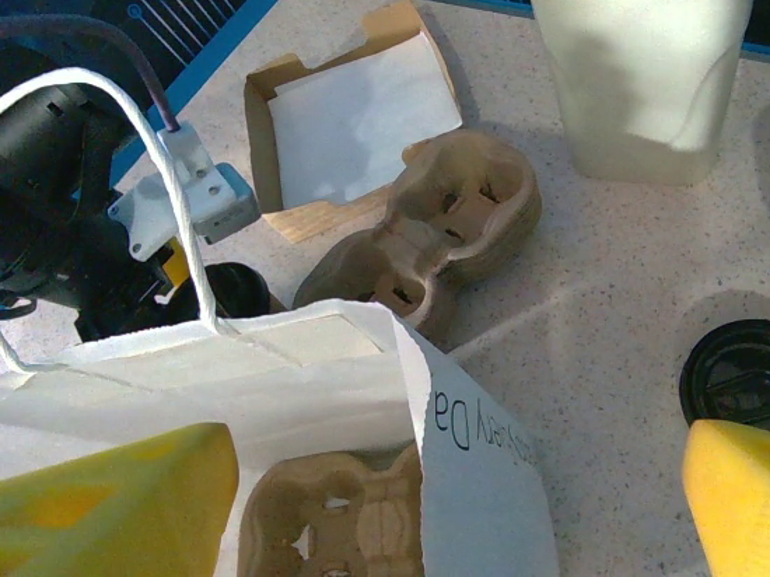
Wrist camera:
If a detector's box slid from the loose black lid onto the pulp cup carrier by mistake, did it slide left or right?
Answer:
Left
Suppose a haze effect is added that grows stronger toward the top of the picture; which of the pulp cup carrier or the knife block at (647, 32) looks hazier?
Answer:
The knife block
If the wrist camera were aimed at the pulp cup carrier, which way should it pan to aim at the knife block at (647, 32), right or left?
Answer:
Right
If you removed whichever of the loose black lid or the knife block at (647, 32) is further left in the image, which would remain?
Answer:
The loose black lid
